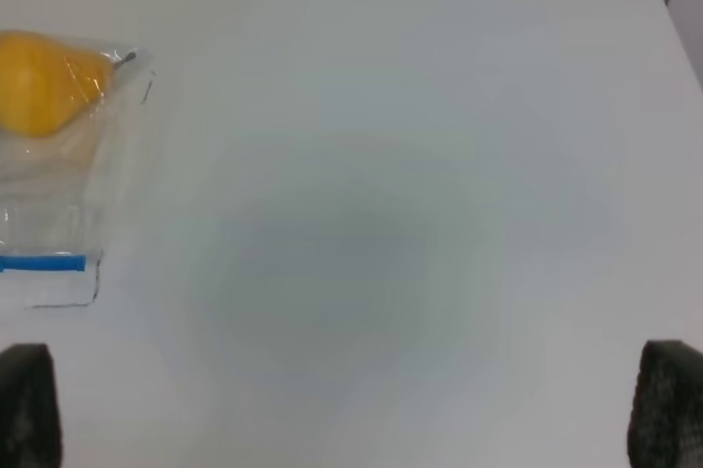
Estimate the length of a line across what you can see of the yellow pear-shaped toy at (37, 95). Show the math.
Real size ~ 6.4 cm
Edges: (25, 135), (54, 41)
Apparent size = sqrt((54 - 25)**2 + (135 - 41)**2) = 98 px
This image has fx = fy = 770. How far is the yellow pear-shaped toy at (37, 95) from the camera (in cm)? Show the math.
Distance = focal length * real size / apparent size = 770 * 6.4 / 98 = 50.3 cm
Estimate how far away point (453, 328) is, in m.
0.438
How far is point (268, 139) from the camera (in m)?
0.536
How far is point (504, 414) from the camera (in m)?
0.404
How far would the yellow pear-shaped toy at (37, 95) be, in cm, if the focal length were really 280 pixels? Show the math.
Distance = focal length * real size / apparent size = 280 * 6.4 / 98 = 18.3 cm
